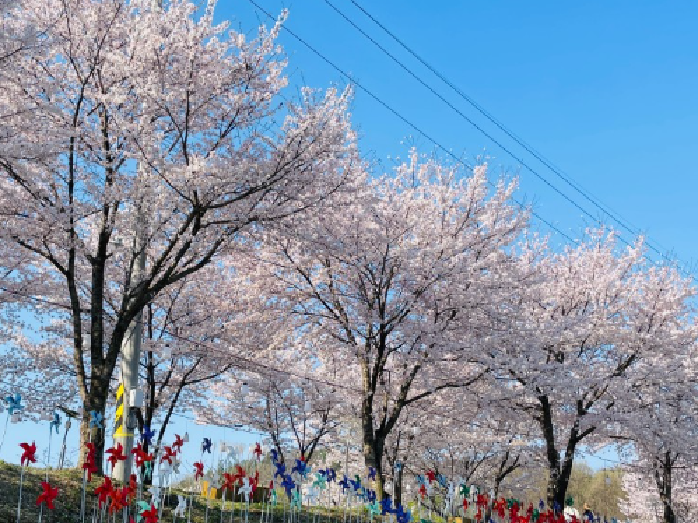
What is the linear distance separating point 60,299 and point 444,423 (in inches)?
468

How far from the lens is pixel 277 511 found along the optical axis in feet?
46.2

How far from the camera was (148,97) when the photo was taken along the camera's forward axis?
46.2ft

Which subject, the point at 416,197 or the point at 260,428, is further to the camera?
the point at 260,428

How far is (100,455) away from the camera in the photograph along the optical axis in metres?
13.2

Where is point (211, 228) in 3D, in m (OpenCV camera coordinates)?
(-2.63, -0.63, 15.40)

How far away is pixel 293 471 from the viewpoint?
1319 cm

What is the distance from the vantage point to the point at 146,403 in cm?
2101

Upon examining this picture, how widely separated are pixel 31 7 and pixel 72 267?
4.91 m

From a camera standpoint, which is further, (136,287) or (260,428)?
(260,428)

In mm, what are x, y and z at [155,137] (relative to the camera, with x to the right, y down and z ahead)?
(-3359, -2155, 13898)

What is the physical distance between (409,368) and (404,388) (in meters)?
0.76

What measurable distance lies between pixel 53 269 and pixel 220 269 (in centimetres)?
506

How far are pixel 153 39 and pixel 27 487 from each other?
7.66 meters

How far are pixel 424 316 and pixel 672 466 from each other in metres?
16.2

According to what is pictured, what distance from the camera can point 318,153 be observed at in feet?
50.6

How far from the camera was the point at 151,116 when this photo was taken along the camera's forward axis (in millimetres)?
14389

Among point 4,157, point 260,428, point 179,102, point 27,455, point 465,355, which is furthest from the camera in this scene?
point 260,428

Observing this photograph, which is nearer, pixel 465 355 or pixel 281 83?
pixel 281 83

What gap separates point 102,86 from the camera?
14445 millimetres

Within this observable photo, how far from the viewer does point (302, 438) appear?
2714 cm

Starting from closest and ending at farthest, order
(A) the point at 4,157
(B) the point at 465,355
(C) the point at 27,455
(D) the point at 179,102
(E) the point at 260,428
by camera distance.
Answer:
(C) the point at 27,455 → (A) the point at 4,157 → (D) the point at 179,102 → (B) the point at 465,355 → (E) the point at 260,428

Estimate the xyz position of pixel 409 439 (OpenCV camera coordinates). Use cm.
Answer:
(205, 612, 2822)
